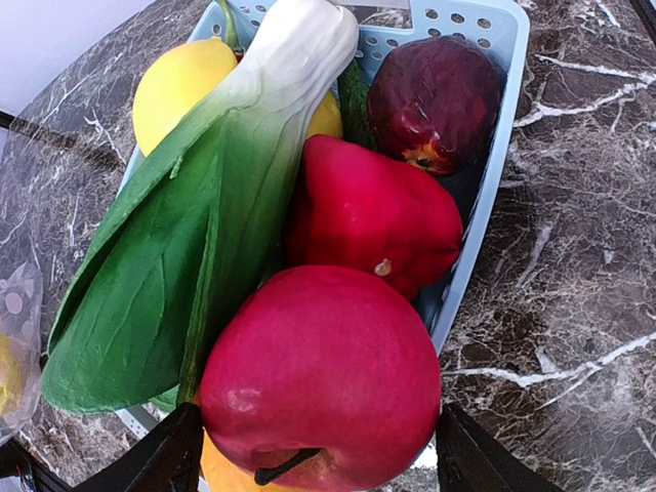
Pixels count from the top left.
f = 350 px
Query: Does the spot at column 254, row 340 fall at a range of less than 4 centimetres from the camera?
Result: No
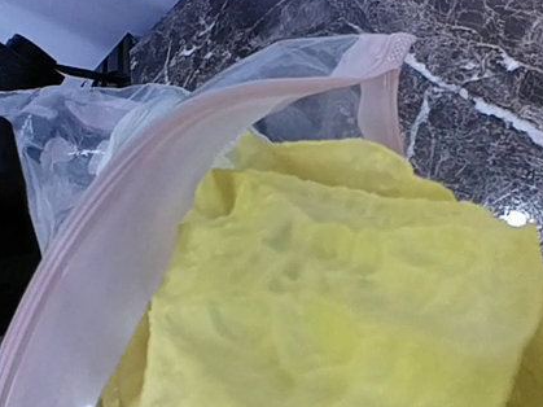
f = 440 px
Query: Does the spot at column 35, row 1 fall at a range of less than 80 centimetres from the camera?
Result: Yes
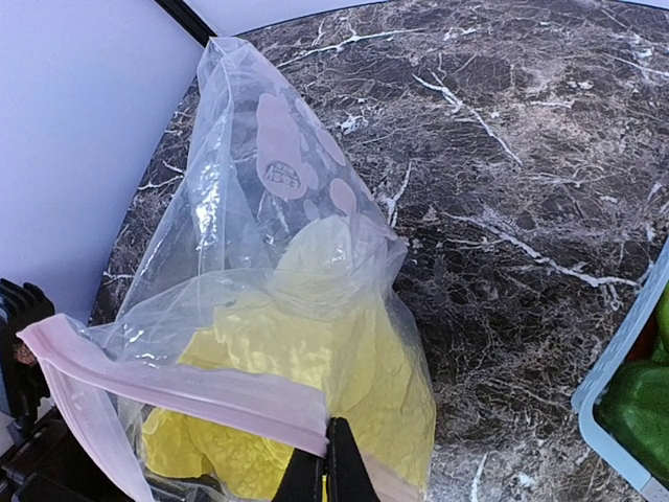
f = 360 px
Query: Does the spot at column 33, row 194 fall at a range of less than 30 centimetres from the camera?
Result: No
